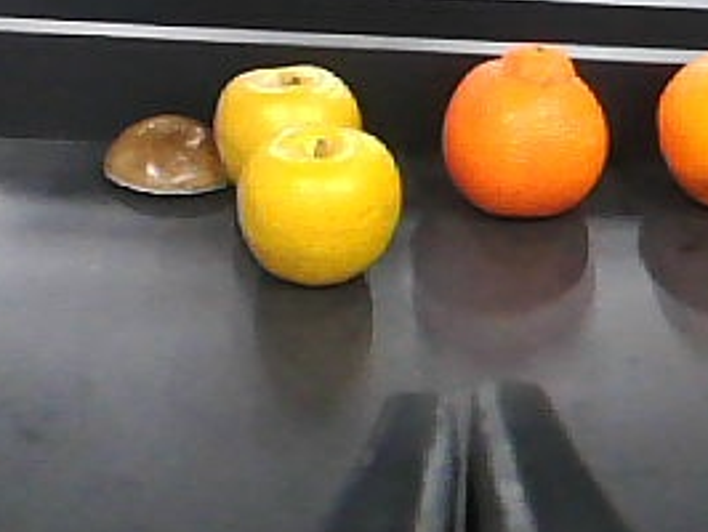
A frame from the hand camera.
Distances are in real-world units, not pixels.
Straight-line distance, the point at x=464, y=70 to the point at x=299, y=102: 5 inches.
Comparing the point at x=464, y=70 with the point at x=656, y=437, the object at greater depth is the point at x=464, y=70.
The real-world distance between the point at x=302, y=368 and the point at x=656, y=437 is approximately 7 inches.
The point at x=126, y=469 lies at roughly 22 inches from the camera.
Checking the point at x=267, y=41 against the point at x=302, y=368, the one with less depth is the point at x=302, y=368.
The point at x=11, y=246 lies at roughly 28 inches from the camera.
Along the camera's viewing axis, the point at x=299, y=102 is 29 inches out.
